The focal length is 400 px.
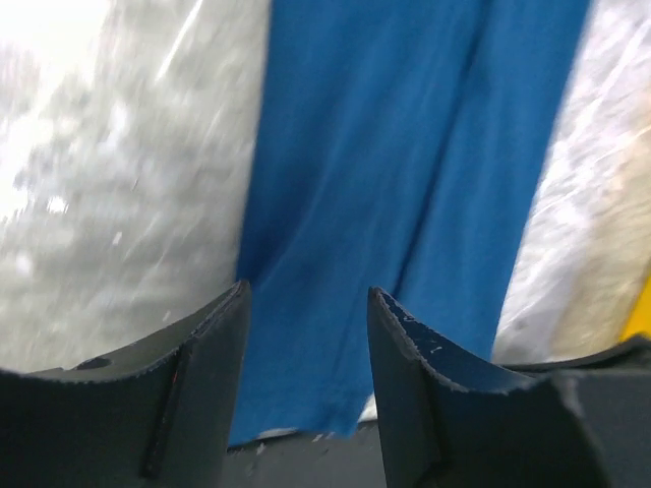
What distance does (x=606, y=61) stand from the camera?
29.2cm

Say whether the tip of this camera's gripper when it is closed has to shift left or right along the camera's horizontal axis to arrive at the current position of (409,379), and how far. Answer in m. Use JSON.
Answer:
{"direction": "right", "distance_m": 0.022}

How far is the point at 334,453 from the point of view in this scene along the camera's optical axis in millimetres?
275

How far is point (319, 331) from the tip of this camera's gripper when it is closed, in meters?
0.086

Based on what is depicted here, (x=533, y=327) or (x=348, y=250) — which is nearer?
(x=348, y=250)

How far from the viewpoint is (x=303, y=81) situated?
0.591ft

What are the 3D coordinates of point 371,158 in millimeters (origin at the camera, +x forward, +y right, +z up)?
(210, 25, 47)

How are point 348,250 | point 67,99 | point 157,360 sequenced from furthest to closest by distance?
point 348,250, point 67,99, point 157,360

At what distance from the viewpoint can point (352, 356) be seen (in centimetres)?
24.5

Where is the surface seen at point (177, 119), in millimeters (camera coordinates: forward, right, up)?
(165, -61, 53)

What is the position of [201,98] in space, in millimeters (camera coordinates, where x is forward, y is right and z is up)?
(167, -52, 63)

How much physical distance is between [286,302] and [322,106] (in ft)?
0.334

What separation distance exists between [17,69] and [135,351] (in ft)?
0.391

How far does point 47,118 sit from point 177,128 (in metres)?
0.046

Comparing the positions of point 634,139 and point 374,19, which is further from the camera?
point 634,139

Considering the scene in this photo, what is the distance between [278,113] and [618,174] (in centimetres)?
32.7

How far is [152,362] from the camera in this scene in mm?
76

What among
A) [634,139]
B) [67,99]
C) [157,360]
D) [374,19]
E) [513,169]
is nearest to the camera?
[157,360]

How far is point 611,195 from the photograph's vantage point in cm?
35.3

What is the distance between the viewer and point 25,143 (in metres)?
0.144

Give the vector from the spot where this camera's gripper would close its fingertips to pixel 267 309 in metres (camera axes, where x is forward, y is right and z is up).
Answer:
(0.061, -0.024, -0.015)

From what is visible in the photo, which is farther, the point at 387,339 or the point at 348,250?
the point at 348,250

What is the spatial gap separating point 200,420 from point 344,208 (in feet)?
0.457

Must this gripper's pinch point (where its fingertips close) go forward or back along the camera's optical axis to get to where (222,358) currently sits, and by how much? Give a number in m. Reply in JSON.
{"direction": "back", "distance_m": 0.040}

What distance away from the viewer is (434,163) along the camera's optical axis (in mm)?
235

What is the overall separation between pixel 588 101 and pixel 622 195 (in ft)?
0.389

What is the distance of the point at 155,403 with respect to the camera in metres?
0.068
